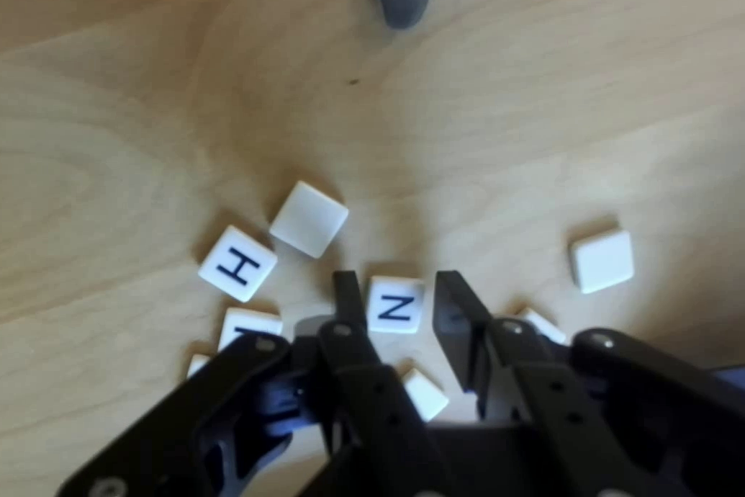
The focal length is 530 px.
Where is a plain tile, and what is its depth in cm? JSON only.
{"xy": [309, 219], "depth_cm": 16.1}
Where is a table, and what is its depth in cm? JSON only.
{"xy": [21, 194], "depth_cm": 15.5}
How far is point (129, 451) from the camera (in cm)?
8.8
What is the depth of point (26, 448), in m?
0.18
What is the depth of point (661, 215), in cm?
17.7
